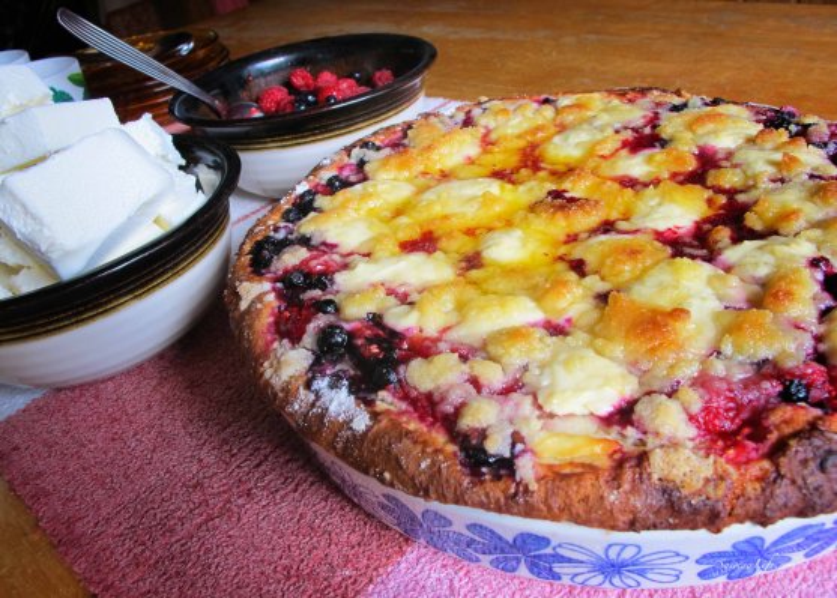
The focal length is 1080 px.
The depth of the white plate with blue floral pattern is 15.8in.
The brown ceramic bowl at (320,123) appears at a camera distance of 24.7in.
End to end, the brown ceramic bowl at (320,123) spans about 5.9in.
From the viewpoint of this photo, the block of cream at (172,163) is 23.4in away.
